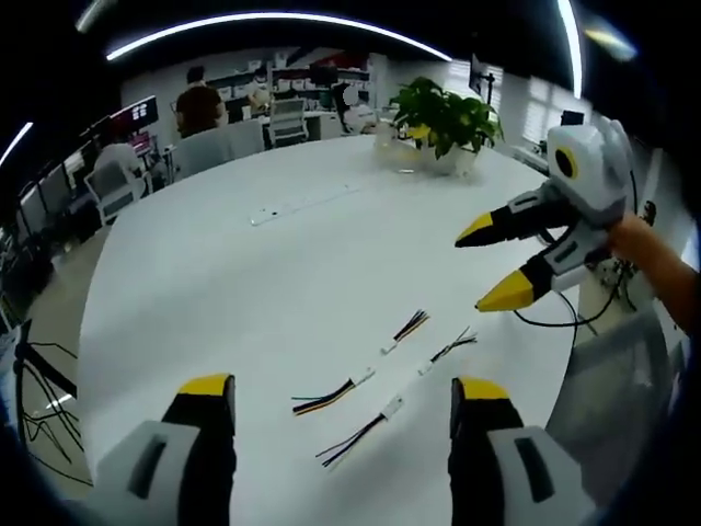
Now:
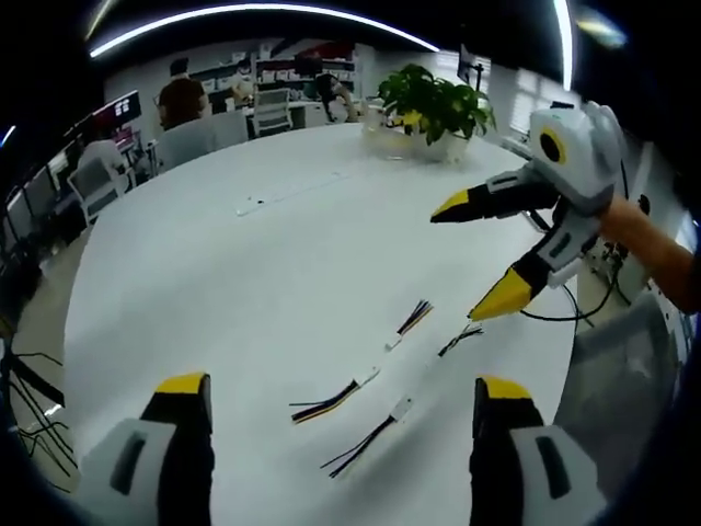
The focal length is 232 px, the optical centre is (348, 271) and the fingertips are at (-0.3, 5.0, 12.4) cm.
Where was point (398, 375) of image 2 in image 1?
[391, 377]
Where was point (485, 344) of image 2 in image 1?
[478, 352]
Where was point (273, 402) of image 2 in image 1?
[277, 394]
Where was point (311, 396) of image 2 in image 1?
[311, 391]
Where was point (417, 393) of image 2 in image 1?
[409, 394]
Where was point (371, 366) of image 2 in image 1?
[367, 367]
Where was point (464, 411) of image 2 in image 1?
[445, 412]
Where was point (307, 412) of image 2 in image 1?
[306, 406]
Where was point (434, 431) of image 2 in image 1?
[424, 429]
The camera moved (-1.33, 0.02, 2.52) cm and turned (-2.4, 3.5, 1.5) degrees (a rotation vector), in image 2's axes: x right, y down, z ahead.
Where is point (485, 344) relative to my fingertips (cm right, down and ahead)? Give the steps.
Match in image 1: (478, 352)
Lens distortion: significant, but it mostly cancels in the depth
Without the rotation = (478, 352) rotated by (2.4, -3.5, -1.5) degrees = (460, 336)
Parallax in x = 460 - 485 = -25 px
Pixels from centre = 460 - 348 = 112 px
Depth = (focal length * move right - pixels from centre * move ahead) / parallax = (232 * (-1.33) - 112 * 2.52) / (-25) = (-308.56 - 282.24) / (-25) = -590.8 / (-25) = 23.6 cm
Right of the camera ~ 16.8 cm
Down from the camera ~ 9.0 cm
From the fingertips = (right, down, depth) - fingertips = (16.8, 9.0, 23.6) - (-0.3, 5.0, 12.4) = (17.1, 4.0, 11.2) cm
Between the fingers? no
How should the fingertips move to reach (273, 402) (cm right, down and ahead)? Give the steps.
Match in image 1: (277, 394)
Lens distortion: significant, but it mostly cancels in the depth
Without the rotation = (277, 394) rotated by (2.4, -3.5, -1.5) degrees = (266, 386)
Parallax in y = 386 - 402 = -16 px
Pixels from centre = 386 - 271 = 115 px
Depth = (focal length * move down - pixels from centre * move ahead) / parallax = (232 * 0.02 - 115 * 2.52) / (-16) = (4.64 - 289.8) / (-16) = -285.16 / (-16) = 17.8 cm
Right of the camera ~ -6.8 cm
Down from the camera ~ 11.9 cm
From the fingertips = (right, down, depth) - fingertips = (-6.8, 11.9, 17.8) - (-0.3, 5.0, 12.4) = (-6.5, 6.9, 5.4) cm
Between the fingers? no
